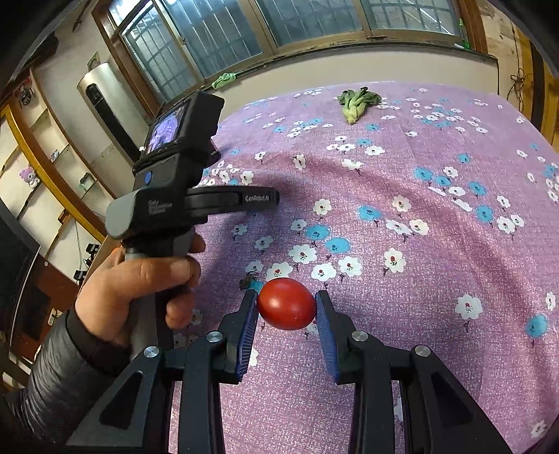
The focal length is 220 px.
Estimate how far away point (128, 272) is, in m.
0.103
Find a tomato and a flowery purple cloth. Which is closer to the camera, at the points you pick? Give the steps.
Tomato: at (286, 305), depth ~ 10.5 cm
Flowery purple cloth: at (422, 210), depth ~ 16.9 cm
Depths: 10.5 < 16.9
Answer: tomato
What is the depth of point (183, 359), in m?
0.066
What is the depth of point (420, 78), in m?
0.742
